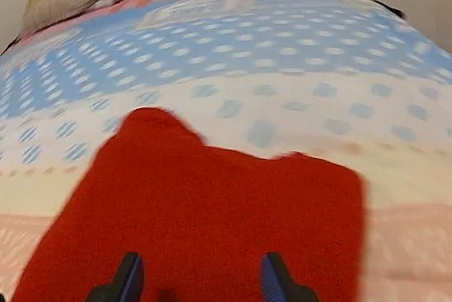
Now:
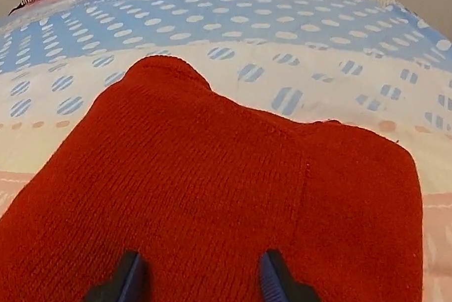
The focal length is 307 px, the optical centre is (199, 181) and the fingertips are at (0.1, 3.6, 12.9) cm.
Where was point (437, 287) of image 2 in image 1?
[393, 291]
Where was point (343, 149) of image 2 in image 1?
[298, 178]
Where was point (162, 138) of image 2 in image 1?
[152, 181]
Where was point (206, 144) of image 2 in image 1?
[188, 183]
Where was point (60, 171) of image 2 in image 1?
[74, 213]
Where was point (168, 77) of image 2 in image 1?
[154, 128]
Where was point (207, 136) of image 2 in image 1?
[188, 177]
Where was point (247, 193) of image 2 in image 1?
[221, 222]
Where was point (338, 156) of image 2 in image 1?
[293, 185]
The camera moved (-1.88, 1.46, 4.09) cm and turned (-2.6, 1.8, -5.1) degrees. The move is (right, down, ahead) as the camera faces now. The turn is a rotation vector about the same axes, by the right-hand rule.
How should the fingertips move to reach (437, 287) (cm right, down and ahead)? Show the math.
Same point in image 1: (393, 291)
Lens distortion: too large to triangulate
Estimated depth: about 11.7 cm
Right of the camera: about 12.5 cm
Down from the camera: about 5.5 cm
Offset = (right, down, depth) - fingertips = (12.5, 5.5, 11.7) - (0.1, 3.6, 12.9) = (12.4, 1.9, -1.2) cm
Would closing now pinch that exact spot? no
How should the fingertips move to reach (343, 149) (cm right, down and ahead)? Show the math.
Same point in image 1: (298, 178)
Lens distortion: too large to triangulate
Estimated depth: about 15.3 cm
Right of the camera: about 7.8 cm
Down from the camera: about -1.7 cm
Offset = (right, down, depth) - fingertips = (7.8, -1.7, 15.3) - (0.1, 3.6, 12.9) = (7.7, -5.3, 2.4) cm
Would closing now pinch that exact spot? no
